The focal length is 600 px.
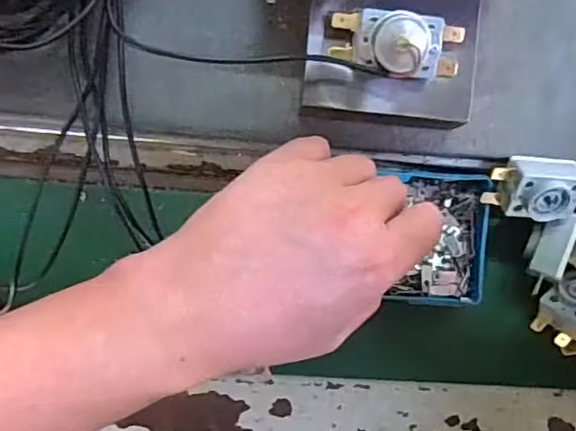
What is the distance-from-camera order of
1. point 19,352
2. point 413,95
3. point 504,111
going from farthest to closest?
point 504,111, point 413,95, point 19,352

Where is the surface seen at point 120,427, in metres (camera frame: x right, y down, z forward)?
(-0.093, 0.119, 0.334)

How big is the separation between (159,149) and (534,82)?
20.2 cm

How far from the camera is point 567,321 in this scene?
1.058 feet

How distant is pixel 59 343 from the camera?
0.209 m

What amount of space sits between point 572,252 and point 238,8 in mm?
217

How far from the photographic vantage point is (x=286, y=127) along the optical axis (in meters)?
0.311

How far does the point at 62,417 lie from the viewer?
210mm

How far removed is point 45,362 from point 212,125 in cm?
15.1

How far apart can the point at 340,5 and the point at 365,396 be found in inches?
8.31

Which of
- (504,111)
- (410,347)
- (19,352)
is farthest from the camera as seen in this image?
(410,347)

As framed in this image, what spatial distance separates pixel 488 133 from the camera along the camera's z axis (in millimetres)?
317

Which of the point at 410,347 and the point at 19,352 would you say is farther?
the point at 410,347

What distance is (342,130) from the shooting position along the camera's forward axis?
31.3 cm

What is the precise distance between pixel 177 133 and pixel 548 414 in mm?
266

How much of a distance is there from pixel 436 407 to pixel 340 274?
0.154 meters

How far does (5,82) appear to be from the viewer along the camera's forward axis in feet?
0.980

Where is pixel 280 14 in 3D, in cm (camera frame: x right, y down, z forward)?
(-0.3, -10.1, 30.8)

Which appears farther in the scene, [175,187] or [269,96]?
[175,187]

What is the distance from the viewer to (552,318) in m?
0.329

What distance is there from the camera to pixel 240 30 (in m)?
0.305

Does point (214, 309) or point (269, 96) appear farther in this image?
point (269, 96)

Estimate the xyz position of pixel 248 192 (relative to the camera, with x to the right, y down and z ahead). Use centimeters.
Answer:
(-1.6, -0.9, 24.6)
